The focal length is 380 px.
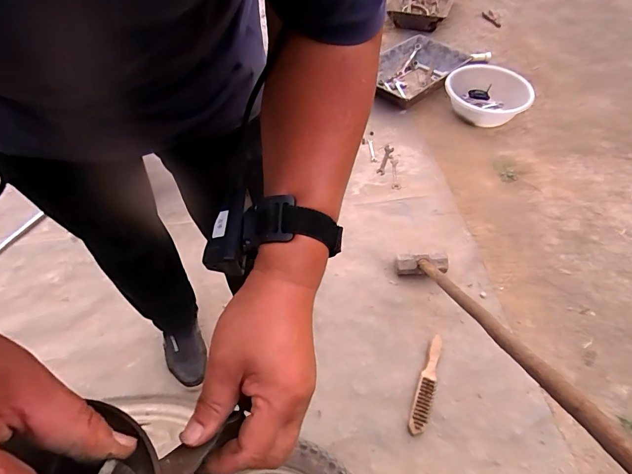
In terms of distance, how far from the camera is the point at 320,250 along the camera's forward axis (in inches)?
11.19

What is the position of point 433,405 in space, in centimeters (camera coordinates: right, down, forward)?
(28.4, 40.5, 88.9)

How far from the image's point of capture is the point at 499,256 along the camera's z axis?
1.075 m

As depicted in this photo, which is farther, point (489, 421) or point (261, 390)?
point (489, 421)

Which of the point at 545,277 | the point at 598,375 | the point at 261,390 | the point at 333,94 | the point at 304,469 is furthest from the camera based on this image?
the point at 545,277

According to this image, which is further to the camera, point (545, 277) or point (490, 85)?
point (490, 85)

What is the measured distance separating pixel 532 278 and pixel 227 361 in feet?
3.576

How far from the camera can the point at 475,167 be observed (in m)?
1.425

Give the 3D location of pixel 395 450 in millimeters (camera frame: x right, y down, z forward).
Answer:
(183, 484, 845)

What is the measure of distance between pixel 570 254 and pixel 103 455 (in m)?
1.286

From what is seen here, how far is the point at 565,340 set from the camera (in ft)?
3.147

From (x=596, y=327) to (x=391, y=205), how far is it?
27.17 inches

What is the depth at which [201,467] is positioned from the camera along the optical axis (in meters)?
0.250

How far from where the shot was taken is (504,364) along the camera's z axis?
922 millimetres

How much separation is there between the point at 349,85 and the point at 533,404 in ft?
3.068

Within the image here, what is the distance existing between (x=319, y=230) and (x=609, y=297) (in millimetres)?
1101

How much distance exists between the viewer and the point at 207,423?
254 millimetres

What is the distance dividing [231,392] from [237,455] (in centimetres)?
3.8

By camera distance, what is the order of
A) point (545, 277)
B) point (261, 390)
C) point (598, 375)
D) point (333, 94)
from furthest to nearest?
1. point (545, 277)
2. point (598, 375)
3. point (333, 94)
4. point (261, 390)

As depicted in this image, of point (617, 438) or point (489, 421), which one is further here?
point (489, 421)

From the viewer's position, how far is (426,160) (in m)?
1.419

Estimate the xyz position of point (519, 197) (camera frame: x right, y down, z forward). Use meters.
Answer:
(0.720, -0.141, 1.287)

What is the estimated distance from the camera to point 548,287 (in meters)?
1.064
